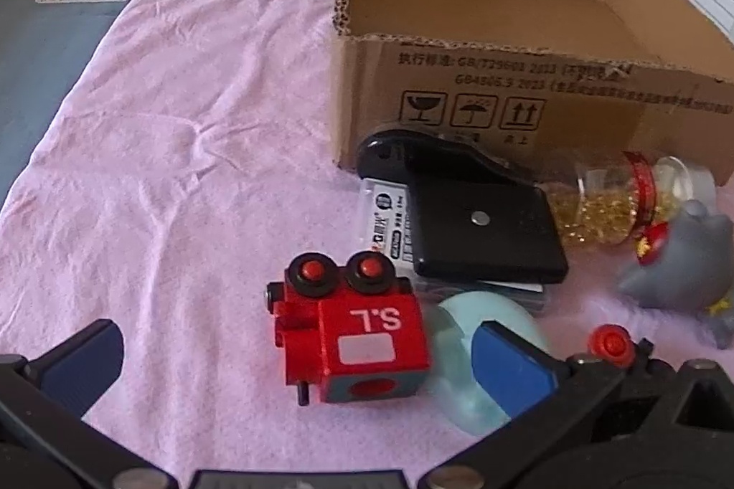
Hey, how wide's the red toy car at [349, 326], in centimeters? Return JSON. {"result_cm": 5.1}
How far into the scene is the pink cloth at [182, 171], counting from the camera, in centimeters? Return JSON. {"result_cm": 26.2}
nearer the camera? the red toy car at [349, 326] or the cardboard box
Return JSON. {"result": "red toy car"}
